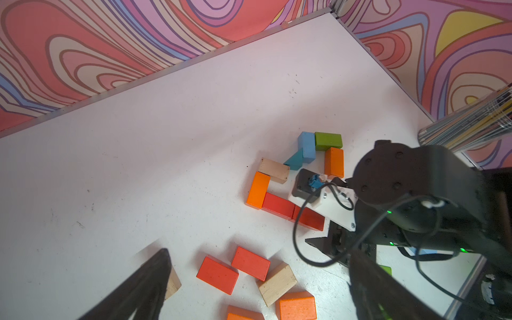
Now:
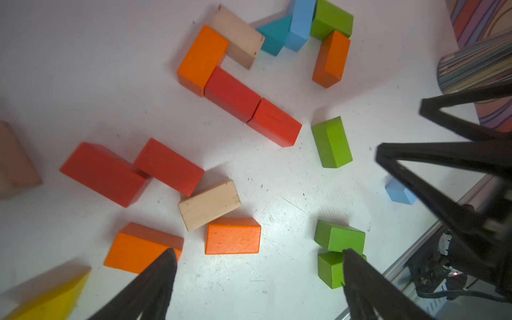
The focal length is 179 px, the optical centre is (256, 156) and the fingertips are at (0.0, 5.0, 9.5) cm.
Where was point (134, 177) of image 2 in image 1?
[233, 273]
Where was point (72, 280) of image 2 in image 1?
out of view
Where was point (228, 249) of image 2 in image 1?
[295, 318]
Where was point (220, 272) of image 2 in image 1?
out of view
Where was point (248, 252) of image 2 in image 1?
[309, 319]
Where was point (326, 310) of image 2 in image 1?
out of view
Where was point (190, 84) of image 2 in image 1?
[253, 205]
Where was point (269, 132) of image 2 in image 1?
[304, 224]
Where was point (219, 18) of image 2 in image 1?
[263, 165]
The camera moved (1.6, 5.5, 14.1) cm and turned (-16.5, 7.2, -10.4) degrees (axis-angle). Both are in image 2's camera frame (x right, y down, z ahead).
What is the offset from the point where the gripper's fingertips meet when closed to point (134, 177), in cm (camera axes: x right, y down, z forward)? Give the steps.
Match in image 1: (233, 273)
Lens distortion: small
With the camera's turn undone = (233, 273) rotated by (16.5, -7.2, 10.4) degrees = (199, 205)
Disparity in x = 199 - 134 = 65 px
Pixels from centre = 199 - 256 = -57 px
Depth = (focal length × move right - pixels from centre × move ahead) / disparity = (179 × 1.6 - (-57) × 14.1) / 65 = (286.4 - (-803.7)) / 65 = 1090.1 / 65 = 16.8 cm
Right of the camera ≈ -11.5 cm
Down from the camera ≈ 1.8 cm
Offset = (right, down, depth) - fingertips = (-11.5, 1.8, 16.8) - (0.0, 5.0, 9.5) = (-11.5, -3.2, 7.3) cm
Would closing now pinch that exact spot? no
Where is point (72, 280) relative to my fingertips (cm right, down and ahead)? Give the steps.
Match in image 1: out of view, so can't triangulate
Depth ≈ 16.9 cm
Right of the camera ≈ -17.4 cm
Down from the camera ≈ 11.0 cm
Offset = (right, down, depth) - fingertips = (-17.4, 11.0, 16.9) - (0.0, 5.0, 9.5) = (-17.4, 6.0, 7.4) cm
Would closing now pinch that exact spot? no
